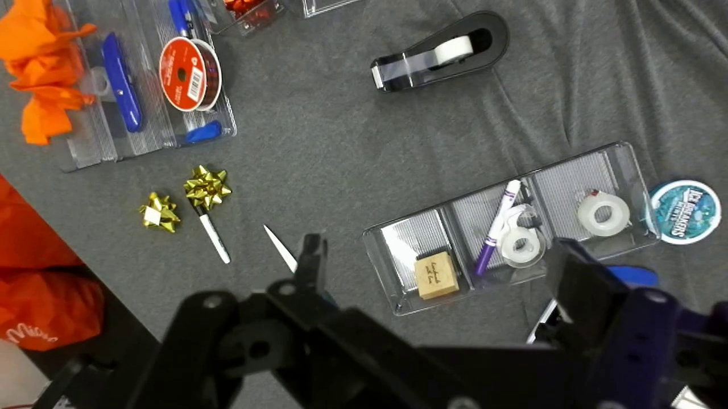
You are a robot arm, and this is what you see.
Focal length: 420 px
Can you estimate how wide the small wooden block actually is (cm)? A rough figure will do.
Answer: 6 centimeters
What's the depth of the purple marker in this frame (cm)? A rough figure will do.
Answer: 57 centimeters
